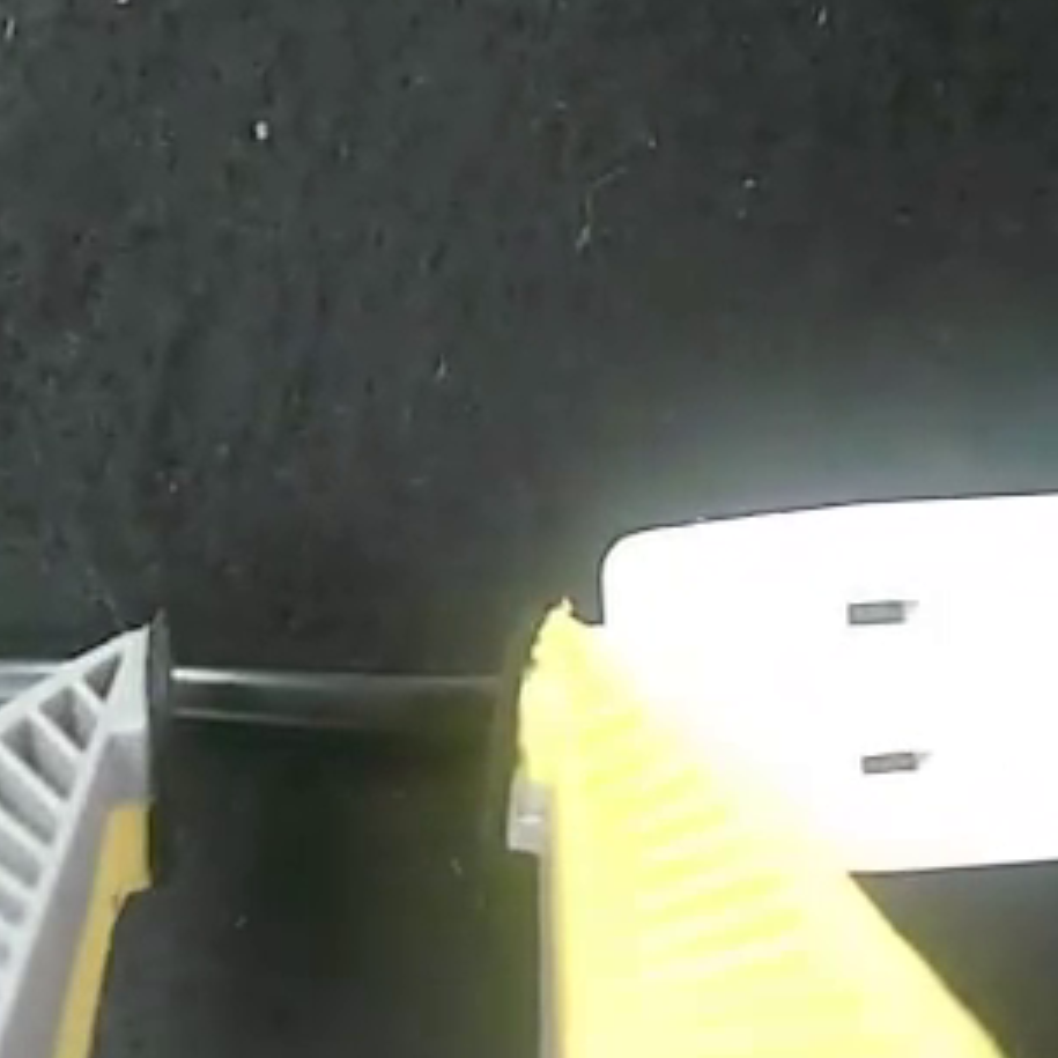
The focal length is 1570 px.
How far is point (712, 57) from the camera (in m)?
0.152
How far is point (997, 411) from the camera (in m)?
0.151
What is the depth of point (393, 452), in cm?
14.5
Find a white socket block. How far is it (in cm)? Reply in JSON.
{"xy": [920, 678], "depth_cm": 12.7}
